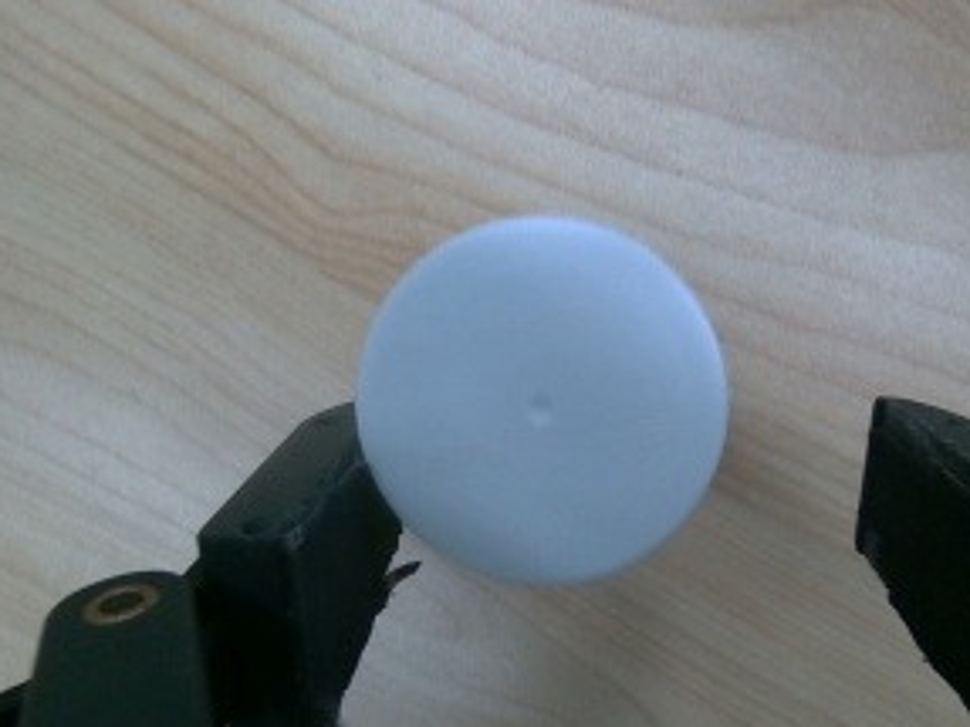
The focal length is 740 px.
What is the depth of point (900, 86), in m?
0.123
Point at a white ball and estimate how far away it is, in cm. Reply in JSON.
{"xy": [542, 393], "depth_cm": 7.8}
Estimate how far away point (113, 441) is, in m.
0.134
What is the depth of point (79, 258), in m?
0.129
